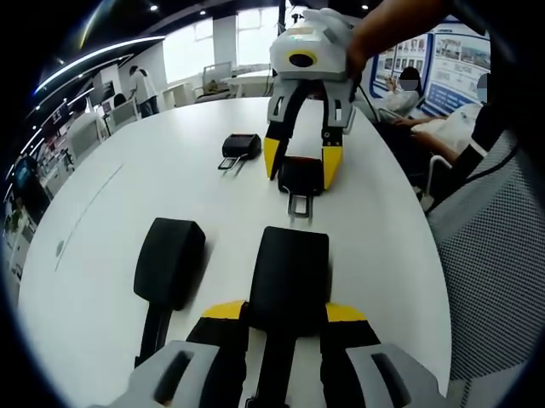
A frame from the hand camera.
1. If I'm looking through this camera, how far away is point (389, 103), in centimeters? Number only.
129.4
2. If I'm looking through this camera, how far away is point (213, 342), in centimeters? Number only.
6.1
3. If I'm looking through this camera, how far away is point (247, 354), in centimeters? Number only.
10.0
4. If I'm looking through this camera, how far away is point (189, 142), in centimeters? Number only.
31.2
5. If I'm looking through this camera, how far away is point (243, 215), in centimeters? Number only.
18.4
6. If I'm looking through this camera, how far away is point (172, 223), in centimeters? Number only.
13.6
